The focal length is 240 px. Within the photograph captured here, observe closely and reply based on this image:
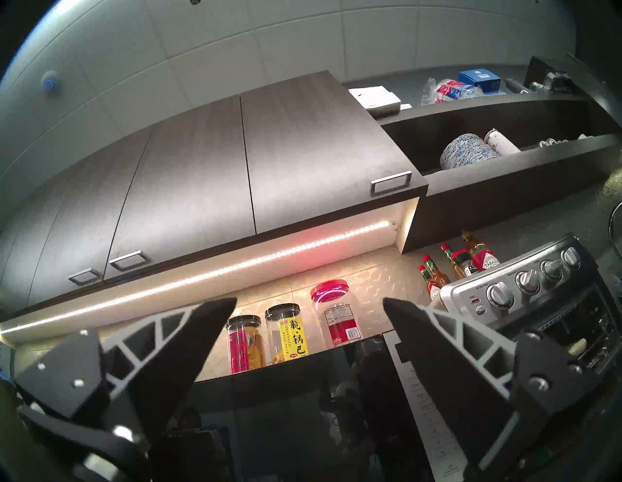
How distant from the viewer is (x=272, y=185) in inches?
26.11

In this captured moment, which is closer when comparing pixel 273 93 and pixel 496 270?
pixel 496 270

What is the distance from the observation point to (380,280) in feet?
2.678

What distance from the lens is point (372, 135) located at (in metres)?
0.723

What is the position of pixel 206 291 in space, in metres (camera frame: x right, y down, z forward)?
(-0.353, 0.178, 0.791)

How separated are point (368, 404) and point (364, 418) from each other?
20 millimetres

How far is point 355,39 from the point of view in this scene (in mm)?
1517

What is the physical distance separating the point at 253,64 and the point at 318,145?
1.289 m

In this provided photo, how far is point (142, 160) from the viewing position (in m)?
0.877

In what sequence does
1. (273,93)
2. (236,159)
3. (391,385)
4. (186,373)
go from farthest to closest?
(273,93) → (236,159) → (391,385) → (186,373)

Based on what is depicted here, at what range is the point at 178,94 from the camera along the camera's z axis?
5.031 ft

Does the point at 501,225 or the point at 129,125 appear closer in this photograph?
the point at 501,225

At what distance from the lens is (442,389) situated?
0.068m

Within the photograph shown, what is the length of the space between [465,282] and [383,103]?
2.412ft

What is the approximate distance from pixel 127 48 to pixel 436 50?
91.02 inches

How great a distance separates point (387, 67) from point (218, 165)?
5.764ft

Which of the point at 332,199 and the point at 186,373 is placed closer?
the point at 186,373

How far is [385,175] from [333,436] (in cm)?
57.4

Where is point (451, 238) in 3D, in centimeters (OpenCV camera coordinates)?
(54.1, -0.4, 86.0)

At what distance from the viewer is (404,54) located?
166.1 cm

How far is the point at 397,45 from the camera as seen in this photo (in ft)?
5.225

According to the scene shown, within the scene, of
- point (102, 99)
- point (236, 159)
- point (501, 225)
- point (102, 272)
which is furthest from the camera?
point (102, 99)

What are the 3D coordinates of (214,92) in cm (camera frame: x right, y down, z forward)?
(-69.2, -107.8, 159.7)
